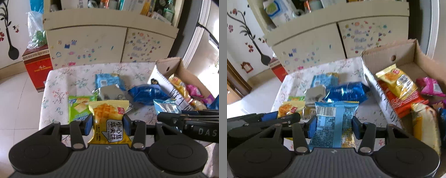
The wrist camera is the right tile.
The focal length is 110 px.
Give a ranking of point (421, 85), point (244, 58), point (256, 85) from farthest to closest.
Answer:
point (256, 85) → point (244, 58) → point (421, 85)

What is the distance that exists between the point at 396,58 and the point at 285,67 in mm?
423

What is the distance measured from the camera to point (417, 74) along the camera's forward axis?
0.804 ft

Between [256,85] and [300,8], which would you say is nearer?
[300,8]

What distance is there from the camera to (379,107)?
23.0 centimetres

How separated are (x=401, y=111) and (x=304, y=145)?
18.2 centimetres

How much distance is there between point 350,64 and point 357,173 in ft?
1.194

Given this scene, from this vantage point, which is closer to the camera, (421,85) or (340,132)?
(340,132)

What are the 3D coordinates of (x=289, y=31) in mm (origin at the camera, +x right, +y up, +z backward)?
(-158, 198, -309)

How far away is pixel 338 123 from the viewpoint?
0.128 metres

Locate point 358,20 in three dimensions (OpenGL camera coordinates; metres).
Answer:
(0.071, 0.221, -0.293)

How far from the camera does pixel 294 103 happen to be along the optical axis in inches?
8.15

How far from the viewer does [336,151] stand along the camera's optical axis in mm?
55

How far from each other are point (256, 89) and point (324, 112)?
1.296 metres

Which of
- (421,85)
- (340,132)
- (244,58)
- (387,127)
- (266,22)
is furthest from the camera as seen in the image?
(244,58)

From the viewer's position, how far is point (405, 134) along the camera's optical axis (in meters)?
0.066

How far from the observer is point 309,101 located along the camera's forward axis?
26.7cm

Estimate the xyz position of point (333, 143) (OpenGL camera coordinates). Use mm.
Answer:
(-3, -64, -116)

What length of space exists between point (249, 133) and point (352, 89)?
189 millimetres

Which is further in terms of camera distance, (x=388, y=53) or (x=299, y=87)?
(x=299, y=87)

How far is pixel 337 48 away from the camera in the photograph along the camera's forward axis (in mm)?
373

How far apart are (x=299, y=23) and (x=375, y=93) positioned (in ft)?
1.021

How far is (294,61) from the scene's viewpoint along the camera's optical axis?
1.328 feet
